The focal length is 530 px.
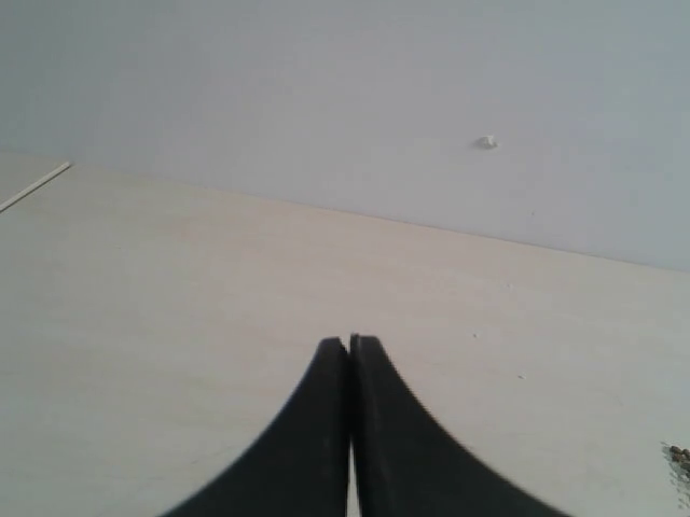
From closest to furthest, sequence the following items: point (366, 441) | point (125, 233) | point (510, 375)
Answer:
point (366, 441) → point (510, 375) → point (125, 233)

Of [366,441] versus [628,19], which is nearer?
[366,441]

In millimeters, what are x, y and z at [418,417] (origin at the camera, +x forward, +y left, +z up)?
(82, -12, -28)

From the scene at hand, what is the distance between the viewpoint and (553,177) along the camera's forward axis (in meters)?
0.651

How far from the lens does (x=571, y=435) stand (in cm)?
40.9

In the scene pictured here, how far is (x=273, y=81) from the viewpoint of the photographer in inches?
24.03

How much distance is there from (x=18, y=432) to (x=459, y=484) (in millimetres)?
359

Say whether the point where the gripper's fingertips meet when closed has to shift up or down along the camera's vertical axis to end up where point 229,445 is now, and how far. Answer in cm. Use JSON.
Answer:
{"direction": "down", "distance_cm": 10.7}

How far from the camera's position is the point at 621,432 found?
1.377 feet

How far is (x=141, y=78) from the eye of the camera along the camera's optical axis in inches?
24.41

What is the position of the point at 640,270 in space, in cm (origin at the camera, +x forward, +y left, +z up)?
(68.6, -38.1, -4.6)

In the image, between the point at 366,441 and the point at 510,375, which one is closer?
the point at 366,441

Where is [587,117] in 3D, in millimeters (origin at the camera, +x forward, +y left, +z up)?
(610, -278, 133)

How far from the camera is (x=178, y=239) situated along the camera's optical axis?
1.870 ft

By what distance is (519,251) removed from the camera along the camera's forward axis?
68.0 cm

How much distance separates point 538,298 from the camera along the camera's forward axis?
581 millimetres

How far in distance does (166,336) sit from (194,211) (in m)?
0.231

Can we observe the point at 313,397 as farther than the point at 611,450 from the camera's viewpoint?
No

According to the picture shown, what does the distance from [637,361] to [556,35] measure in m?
0.341

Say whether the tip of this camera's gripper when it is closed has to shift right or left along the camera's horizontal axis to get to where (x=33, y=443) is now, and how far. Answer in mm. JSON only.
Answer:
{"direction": "left", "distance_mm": 192}

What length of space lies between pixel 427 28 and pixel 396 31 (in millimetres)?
33

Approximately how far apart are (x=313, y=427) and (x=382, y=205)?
612 millimetres

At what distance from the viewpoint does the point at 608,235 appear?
0.687 m

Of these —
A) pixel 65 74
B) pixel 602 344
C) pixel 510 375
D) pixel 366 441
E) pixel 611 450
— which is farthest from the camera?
pixel 65 74

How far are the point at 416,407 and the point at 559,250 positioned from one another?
2.210ft

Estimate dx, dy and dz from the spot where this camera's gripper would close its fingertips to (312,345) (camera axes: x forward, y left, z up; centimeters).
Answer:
(33.3, 2.8, -6.3)

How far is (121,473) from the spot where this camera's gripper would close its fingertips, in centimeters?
26.7
